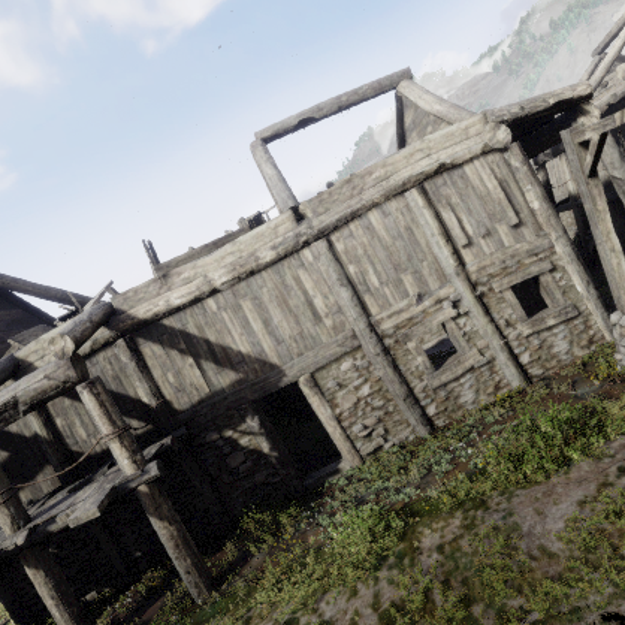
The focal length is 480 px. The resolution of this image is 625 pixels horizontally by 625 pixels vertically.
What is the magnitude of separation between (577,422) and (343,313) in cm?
524

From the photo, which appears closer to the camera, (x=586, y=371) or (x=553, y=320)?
(x=586, y=371)

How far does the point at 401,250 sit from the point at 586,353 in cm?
500

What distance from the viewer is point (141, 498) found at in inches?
339

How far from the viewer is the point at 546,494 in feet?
21.4

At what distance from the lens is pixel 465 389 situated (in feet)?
34.8

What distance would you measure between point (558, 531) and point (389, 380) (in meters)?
5.19

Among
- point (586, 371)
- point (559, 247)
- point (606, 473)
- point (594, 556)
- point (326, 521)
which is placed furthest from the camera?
point (559, 247)

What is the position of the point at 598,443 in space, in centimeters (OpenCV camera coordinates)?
(448, 204, 688)

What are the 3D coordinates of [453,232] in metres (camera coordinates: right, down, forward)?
(3.17, -1.75, 10.56)

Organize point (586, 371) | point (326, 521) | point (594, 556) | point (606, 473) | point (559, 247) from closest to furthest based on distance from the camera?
1. point (594, 556)
2. point (606, 473)
3. point (326, 521)
4. point (586, 371)
5. point (559, 247)

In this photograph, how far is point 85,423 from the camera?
10836 mm

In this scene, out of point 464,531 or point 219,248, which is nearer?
point 464,531

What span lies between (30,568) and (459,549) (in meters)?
7.51

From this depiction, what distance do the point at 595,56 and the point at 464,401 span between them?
2276 centimetres

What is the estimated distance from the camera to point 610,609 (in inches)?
172

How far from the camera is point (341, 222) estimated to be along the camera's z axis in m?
10.7

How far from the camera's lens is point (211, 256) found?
10.8 metres

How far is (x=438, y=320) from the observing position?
1056 centimetres

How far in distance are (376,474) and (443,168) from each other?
22.2 ft

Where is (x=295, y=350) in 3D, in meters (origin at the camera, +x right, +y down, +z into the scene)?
(-0.34, 0.88, 10.75)

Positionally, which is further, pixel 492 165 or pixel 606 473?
pixel 492 165

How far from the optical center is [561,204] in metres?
19.2
